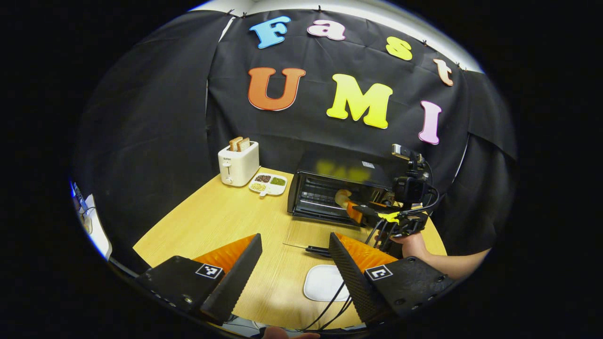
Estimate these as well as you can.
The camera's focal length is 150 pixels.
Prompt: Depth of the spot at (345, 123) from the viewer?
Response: That's 27.2 in.

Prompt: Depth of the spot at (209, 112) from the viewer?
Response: That's 26.9 in.

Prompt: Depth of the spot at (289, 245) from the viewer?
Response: That's 14.8 in.

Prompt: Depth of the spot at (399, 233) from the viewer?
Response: That's 8.2 in.

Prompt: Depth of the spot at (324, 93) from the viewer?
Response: That's 25.5 in.

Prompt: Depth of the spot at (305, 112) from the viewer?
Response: That's 27.3 in.

